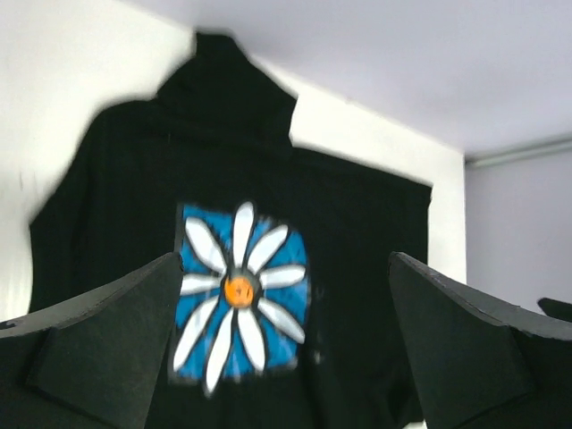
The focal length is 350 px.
1. Point (x=322, y=215) vs point (x=157, y=164): is the first one farther from the camera?
a. No b. Yes
b. Yes
2. Which one is deeper in the image, point (x=353, y=205) or point (x=294, y=59)?
a. point (x=353, y=205) b. point (x=294, y=59)
a. point (x=353, y=205)
3. how far behind point (x=286, y=326), depth-wise, is point (x=469, y=274)?
a. 689mm b. 362mm c. 190mm d. 100mm
b. 362mm
4. What depth would a depth sensor at the camera report for point (x=395, y=401)?
a. 1120mm b. 2057mm c. 610mm d. 332mm
c. 610mm
5. Distance, point (x=286, y=326) to point (x=469, y=274)?
a. 237mm b. 369mm c. 575mm
c. 575mm
6. In three-dimensional space, how far apart are point (x=353, y=205) and point (x=322, y=215)?
a. 54mm b. 78mm
b. 78mm
7. Between point (x=395, y=401) and point (x=157, y=164), what's the distance?
a. 355mm b. 551mm c. 856mm d. 1330mm
b. 551mm
